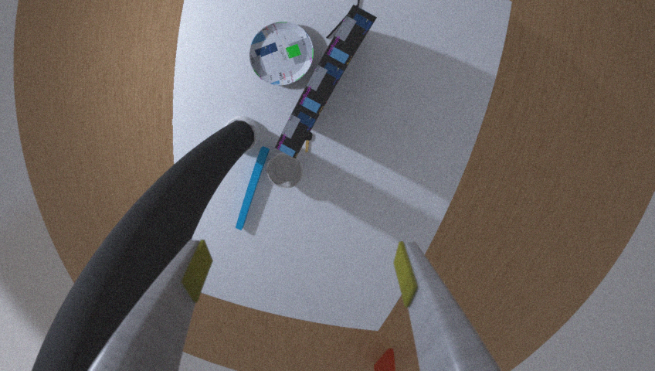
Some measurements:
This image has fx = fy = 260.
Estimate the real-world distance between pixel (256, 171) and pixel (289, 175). 0.085 metres
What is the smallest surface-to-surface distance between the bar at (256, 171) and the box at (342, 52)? 0.097 metres
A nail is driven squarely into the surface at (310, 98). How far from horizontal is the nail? 90°
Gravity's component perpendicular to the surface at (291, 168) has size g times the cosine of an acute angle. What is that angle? 0°
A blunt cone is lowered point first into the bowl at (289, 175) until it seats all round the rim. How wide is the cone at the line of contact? 0.082 metres
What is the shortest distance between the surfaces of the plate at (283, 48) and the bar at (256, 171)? 0.155 metres
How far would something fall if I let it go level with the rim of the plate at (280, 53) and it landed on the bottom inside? 0.012 metres
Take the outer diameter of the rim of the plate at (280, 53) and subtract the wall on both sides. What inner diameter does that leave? 0.143 metres
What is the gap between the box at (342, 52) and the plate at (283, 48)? 0.031 metres
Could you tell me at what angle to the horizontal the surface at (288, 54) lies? 0°
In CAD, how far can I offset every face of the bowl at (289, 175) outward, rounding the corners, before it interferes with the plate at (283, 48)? 0.155 metres
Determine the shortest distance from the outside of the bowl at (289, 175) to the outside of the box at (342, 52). 0.065 metres
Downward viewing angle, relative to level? 63°
